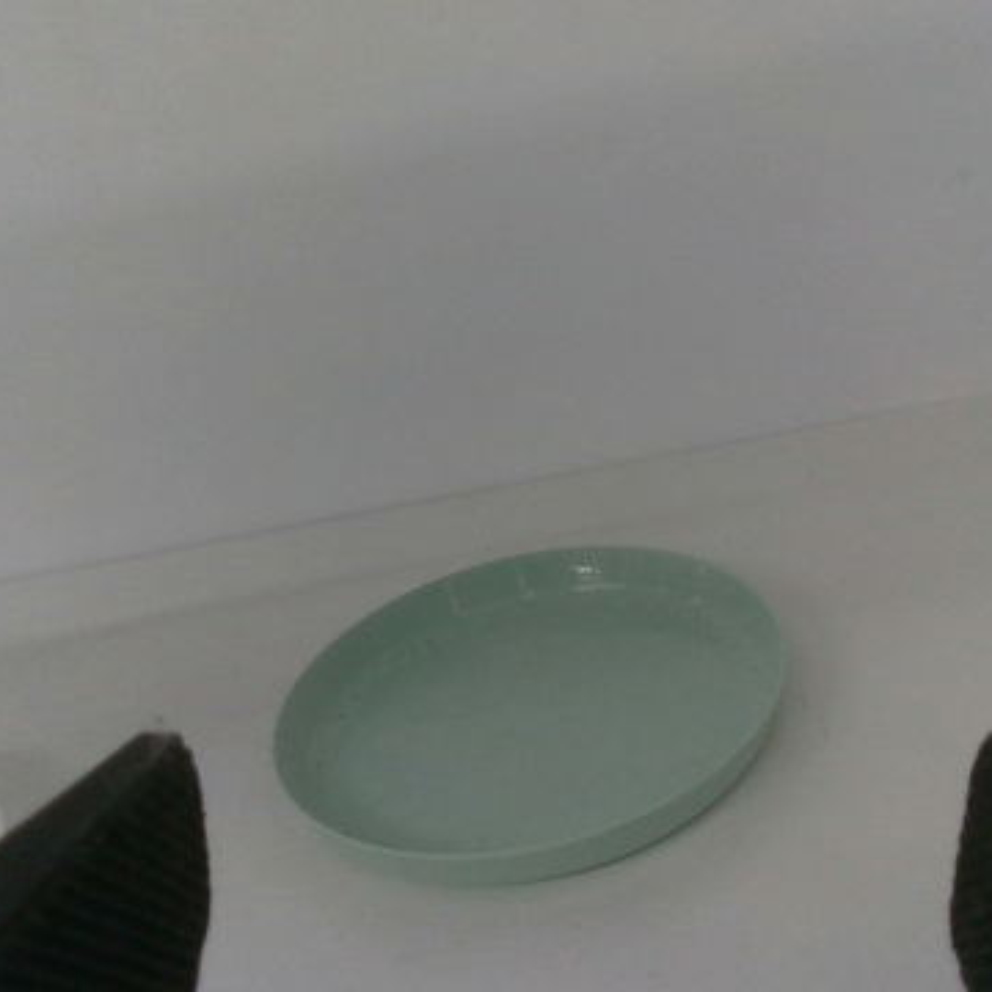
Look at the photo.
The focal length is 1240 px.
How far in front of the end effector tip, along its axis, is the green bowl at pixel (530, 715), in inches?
11.7
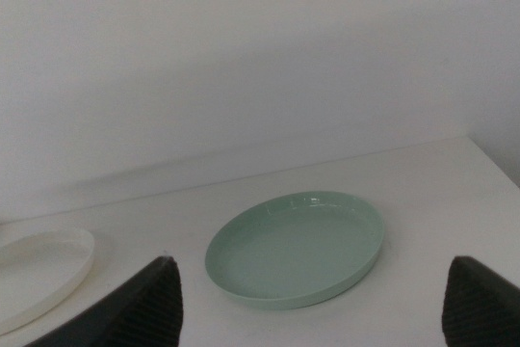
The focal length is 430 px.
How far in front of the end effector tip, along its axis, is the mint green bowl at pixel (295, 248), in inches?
11.9
